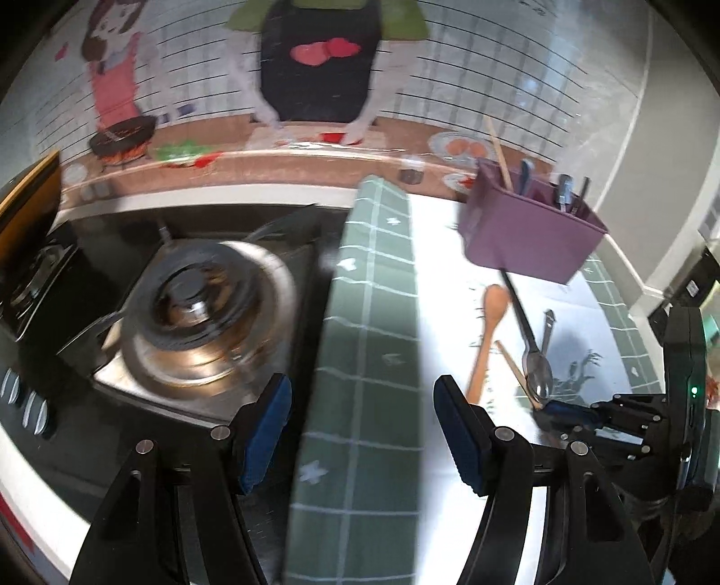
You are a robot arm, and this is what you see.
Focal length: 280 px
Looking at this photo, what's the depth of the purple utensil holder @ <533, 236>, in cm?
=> 26.4 cm.
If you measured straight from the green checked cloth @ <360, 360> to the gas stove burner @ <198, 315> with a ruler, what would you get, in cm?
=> 13.1 cm.
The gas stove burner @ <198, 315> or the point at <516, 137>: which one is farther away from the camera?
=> The point at <516, 137>.
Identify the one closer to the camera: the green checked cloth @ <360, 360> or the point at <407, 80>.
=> The green checked cloth @ <360, 360>.
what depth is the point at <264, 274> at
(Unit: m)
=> 0.255 m.
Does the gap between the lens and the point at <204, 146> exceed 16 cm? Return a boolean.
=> True
